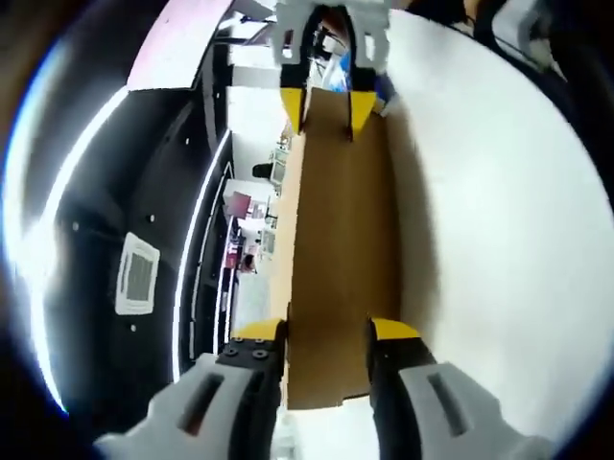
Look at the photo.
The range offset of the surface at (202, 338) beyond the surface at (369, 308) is 14.2 ft.
